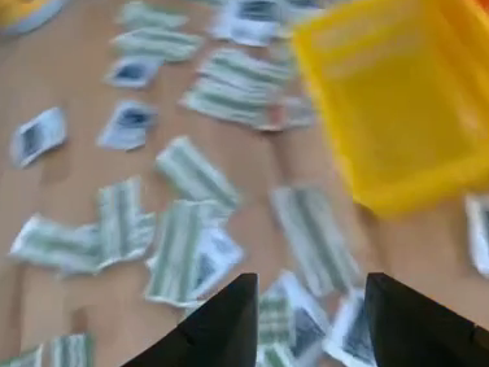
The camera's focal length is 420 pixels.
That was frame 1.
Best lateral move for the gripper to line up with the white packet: left.
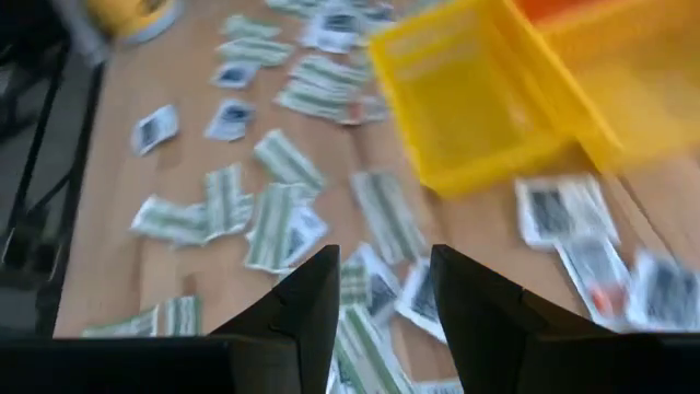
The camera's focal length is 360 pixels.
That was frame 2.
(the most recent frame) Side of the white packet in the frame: left.
